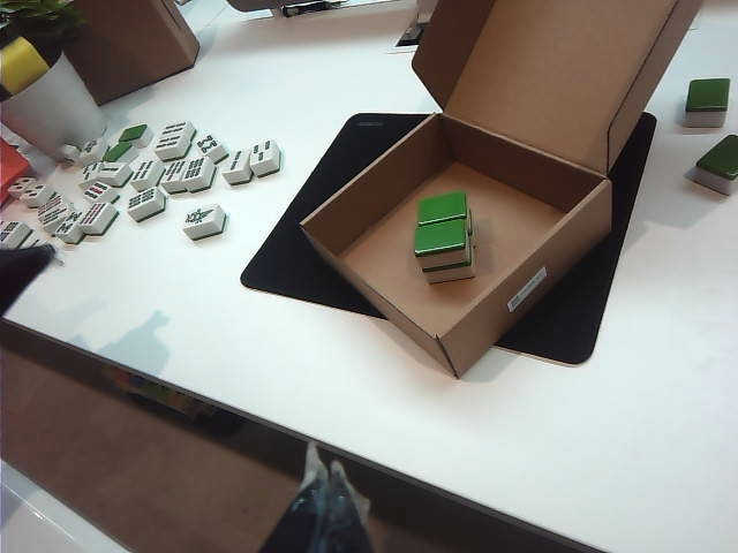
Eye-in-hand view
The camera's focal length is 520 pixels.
Query: How far from the camera would you say point (594, 326) is? Use a full sentence.
Result: The range from the camera to point (594, 326) is 398 mm.
Query: Given point (122, 334) and point (476, 303), return the one farther from the camera. Use a full sentence.
Result: Comparing point (122, 334) with point (476, 303), the object at greater depth is point (122, 334).
Query: Point (339, 158) to point (476, 303), how far? Use a full sentence.
Result: In the real scene, point (339, 158) and point (476, 303) are separated by 342 mm, point to point.
Query: Can you tell how far point (688, 251) is from the camera? Use a full sentence.
Result: Point (688, 251) is at a depth of 411 mm.
Query: How far is point (55, 297) from where the picture was taken? Use a full sentence.
Result: Point (55, 297) appears at a camera distance of 671 mm.
Query: Identify whichever of point (528, 29) and point (339, 158) lies farther from the camera. Use a full sentence.
Result: As for point (528, 29) and point (339, 158), the farther away is point (339, 158).
